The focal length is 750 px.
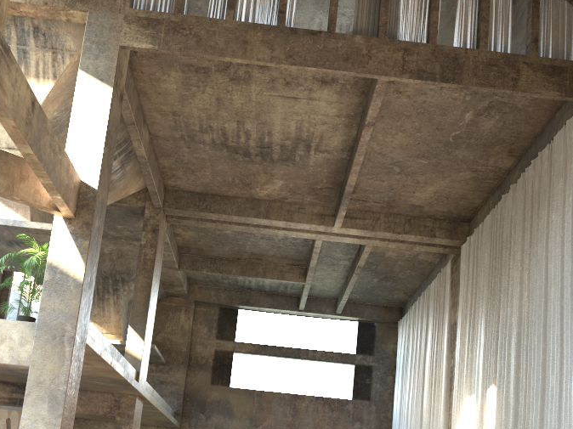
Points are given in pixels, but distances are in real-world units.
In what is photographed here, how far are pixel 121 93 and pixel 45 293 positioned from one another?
3.86 meters

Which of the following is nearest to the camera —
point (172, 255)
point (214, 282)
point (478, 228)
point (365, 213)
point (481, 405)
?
point (481, 405)

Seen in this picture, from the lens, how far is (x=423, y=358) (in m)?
22.5

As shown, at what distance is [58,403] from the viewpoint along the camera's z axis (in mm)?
10981

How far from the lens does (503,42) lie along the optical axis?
1397 centimetres

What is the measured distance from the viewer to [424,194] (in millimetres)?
18843

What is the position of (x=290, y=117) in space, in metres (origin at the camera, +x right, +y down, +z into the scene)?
(0.08, -1.95, 16.04)

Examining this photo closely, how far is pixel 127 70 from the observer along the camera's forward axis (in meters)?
14.7

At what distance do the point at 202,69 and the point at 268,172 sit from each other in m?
4.36

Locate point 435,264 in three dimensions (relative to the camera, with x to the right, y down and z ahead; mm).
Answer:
(4714, 1576, 23687)

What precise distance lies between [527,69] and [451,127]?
8.30ft

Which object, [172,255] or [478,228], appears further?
[172,255]

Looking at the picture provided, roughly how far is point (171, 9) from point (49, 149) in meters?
4.35

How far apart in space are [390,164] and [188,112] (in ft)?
15.4

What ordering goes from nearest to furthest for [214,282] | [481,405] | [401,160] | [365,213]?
[481,405] < [401,160] < [365,213] < [214,282]

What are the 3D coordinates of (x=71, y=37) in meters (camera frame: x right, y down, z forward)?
(-3.73, -3.01, 13.84)

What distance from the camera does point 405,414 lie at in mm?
24403

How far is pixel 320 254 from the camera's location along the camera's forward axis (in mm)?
23865

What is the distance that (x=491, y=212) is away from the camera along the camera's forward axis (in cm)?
1751

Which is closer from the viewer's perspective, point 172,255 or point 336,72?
point 336,72

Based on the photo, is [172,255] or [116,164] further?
[172,255]

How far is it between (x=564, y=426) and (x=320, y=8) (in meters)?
12.3

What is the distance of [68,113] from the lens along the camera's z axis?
15.0 metres
